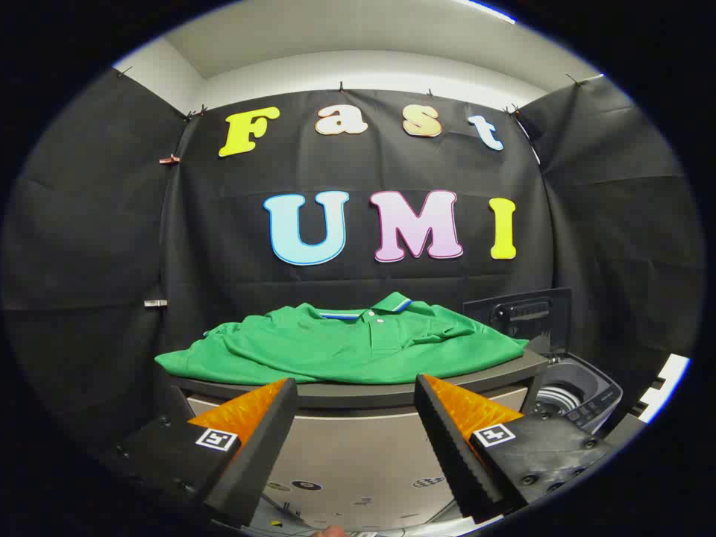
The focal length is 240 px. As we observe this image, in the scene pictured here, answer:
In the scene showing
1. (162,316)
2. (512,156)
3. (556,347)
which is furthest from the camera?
(512,156)

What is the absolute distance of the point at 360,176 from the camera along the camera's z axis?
2.970 ft

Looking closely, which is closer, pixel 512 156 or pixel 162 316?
pixel 162 316

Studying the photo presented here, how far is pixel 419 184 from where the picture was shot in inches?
36.35

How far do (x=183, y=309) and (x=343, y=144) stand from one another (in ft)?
3.36

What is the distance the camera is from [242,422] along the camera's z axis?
0.08 metres

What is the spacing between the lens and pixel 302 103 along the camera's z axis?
87.7cm

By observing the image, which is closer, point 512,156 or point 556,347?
point 556,347

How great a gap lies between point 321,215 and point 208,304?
2.003 ft

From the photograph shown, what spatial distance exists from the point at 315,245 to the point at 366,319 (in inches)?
23.51

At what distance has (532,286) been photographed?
3.090 feet

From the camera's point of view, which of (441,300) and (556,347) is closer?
(556,347)

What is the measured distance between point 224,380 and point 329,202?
819mm

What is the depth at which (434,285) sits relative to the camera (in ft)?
3.04

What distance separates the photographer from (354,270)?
909mm

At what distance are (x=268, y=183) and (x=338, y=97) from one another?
0.62m

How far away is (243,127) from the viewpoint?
845 millimetres

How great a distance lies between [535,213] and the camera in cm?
94.9

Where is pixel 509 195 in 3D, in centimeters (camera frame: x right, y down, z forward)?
(70.9, -40.0, 94.5)

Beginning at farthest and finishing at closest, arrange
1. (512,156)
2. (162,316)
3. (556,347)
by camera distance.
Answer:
(512,156) → (162,316) → (556,347)

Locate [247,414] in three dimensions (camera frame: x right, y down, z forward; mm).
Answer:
(-54, 81, 90)

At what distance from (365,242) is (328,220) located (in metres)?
0.17

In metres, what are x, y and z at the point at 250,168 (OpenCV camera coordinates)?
(-0.433, -0.475, 0.853)
